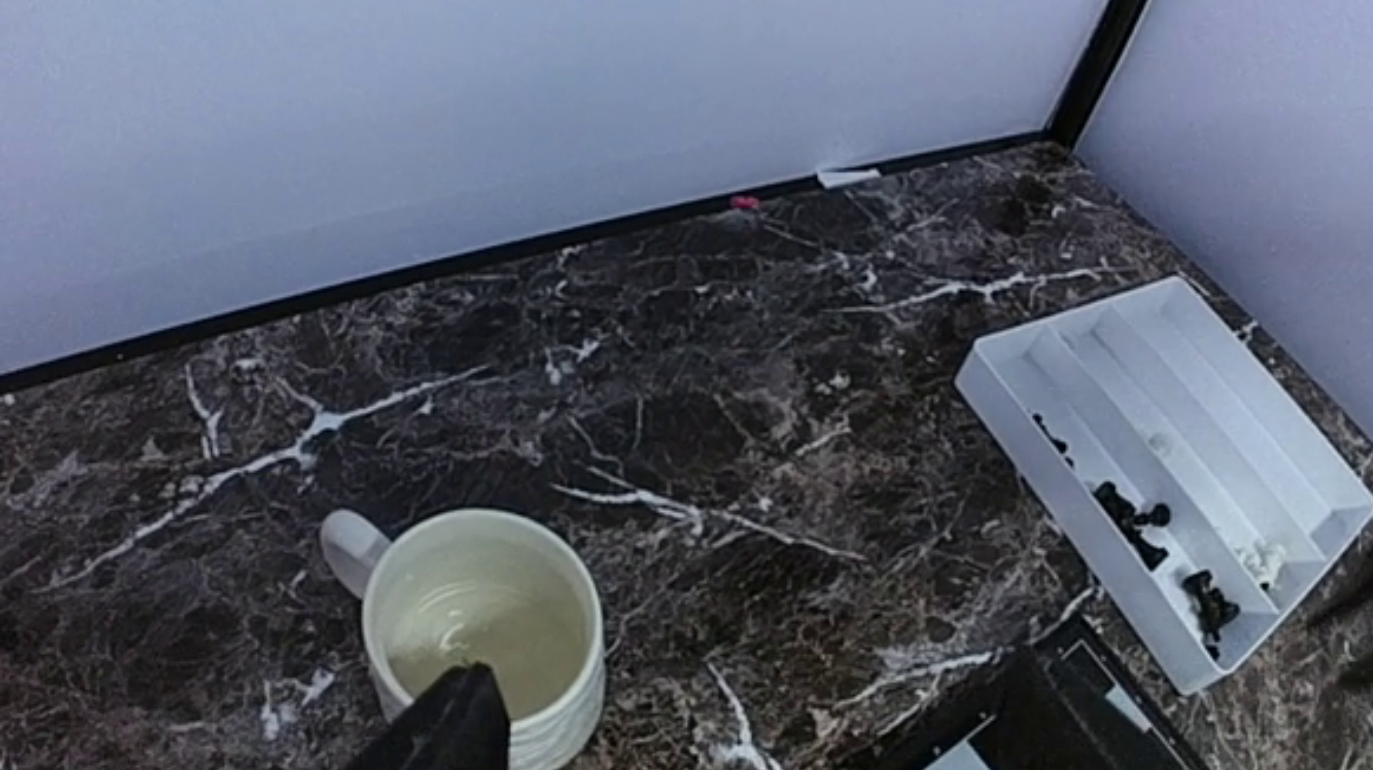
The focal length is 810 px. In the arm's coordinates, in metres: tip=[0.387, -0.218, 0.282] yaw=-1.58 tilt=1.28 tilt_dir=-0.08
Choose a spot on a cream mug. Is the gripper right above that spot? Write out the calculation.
Cream mug: at (476, 586)
Going straight down, the gripper lands: below the picture
Offset right in the picture: about -0.067 m
Offset up in the picture: about 0.117 m
Picture right, in the arm's axes = (cos(yaw), sin(yaw)) = (cos(-1.58), sin(-1.58)) = (-0.009, -1.000)
Picture up, in the arm's axes = (-sin(yaw), cos(yaw)) = (1.000, -0.009)
Move = offset right * picture right + offset up * picture up = -0.067 * (-0.009, -1.000) + 0.117 * (1.000, -0.009) = (0.118, 0.066) m
Target = tip + move = (0.387, -0.218) + (0.118, 0.066) = (0.505, -0.152) m
Length of the move = sqrt(0.118^2 + 0.066^2) = 0.135 m
Lined up (within 0.02 m)? 0.135 >= 0.02, so no
